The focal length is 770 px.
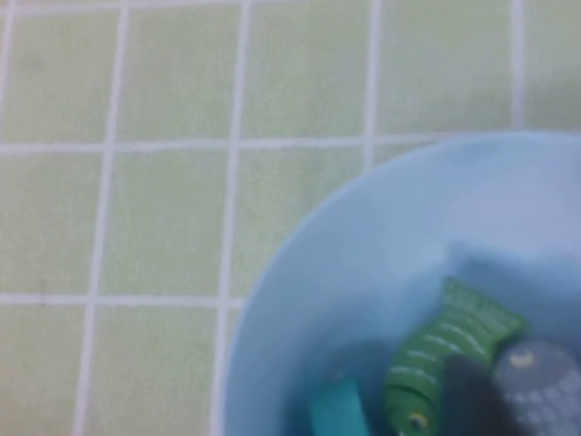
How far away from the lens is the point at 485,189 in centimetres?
19.4

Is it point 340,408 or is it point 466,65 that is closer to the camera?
point 340,408

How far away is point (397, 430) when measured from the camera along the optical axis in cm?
19.4

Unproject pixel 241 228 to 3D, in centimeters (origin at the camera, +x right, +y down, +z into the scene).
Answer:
(-1.5, 0.3, 23.5)

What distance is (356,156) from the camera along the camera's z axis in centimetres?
23.6

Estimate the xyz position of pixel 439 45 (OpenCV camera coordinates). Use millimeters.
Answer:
(46, -53, 244)

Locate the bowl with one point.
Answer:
(336, 239)

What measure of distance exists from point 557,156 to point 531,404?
5.8cm

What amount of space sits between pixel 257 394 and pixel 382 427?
0.037 m

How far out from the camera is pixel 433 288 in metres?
0.211

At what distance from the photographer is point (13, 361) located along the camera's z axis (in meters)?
0.232

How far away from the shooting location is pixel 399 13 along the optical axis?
251mm

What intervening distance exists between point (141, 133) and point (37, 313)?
6.6cm

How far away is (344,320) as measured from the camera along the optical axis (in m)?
0.207

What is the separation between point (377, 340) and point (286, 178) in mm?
59

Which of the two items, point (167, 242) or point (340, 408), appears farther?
point (167, 242)

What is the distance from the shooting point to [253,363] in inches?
7.23

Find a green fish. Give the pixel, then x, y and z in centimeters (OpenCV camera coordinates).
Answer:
(432, 354), at (3.5, 3.4, 19.4)

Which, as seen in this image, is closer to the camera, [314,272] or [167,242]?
[314,272]
